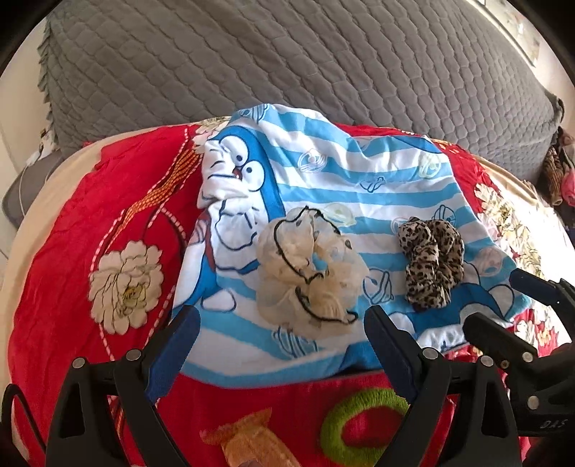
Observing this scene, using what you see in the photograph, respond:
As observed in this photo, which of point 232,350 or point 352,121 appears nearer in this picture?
point 232,350

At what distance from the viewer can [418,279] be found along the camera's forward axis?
167 millimetres

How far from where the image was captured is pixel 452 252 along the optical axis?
17.7 cm

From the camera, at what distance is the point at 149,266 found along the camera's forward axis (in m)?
0.180

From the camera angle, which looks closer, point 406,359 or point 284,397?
point 406,359

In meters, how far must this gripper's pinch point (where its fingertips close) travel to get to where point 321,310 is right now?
0.023

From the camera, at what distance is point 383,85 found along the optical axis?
0.372m

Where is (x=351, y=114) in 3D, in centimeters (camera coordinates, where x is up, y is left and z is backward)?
(29.9, -15.1, -42.3)

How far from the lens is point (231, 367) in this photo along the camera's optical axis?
0.352ft

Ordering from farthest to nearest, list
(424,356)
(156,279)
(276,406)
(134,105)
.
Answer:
(134,105)
(156,279)
(276,406)
(424,356)

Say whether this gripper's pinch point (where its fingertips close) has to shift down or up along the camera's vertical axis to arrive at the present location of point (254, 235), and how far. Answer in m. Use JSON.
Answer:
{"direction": "up", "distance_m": 0.046}

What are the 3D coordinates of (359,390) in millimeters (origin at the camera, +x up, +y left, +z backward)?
(-108, -56, -135)

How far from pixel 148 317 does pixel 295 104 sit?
0.461 m

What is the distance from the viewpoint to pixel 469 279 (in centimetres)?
17.5

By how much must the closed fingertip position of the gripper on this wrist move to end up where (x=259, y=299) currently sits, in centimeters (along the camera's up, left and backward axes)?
(-0.1, 1.7, -1.8)

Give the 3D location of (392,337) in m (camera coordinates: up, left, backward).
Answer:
(-0.039, -0.046, -0.082)

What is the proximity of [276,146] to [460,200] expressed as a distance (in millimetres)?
233

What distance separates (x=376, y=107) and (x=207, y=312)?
532 mm

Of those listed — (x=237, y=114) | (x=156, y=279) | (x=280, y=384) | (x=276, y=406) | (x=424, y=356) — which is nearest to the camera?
(x=424, y=356)

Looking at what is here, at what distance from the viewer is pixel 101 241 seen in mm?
177

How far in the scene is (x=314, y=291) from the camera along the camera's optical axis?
142 mm

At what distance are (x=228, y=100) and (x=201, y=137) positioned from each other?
150 millimetres

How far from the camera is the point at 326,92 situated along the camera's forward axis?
386 mm

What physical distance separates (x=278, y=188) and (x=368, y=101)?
1.196 ft

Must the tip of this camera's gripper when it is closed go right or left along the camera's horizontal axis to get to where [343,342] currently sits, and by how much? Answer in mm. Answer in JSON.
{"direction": "right", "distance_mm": 36}

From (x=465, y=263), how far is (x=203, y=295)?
26.3cm

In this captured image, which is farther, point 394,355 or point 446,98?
point 446,98
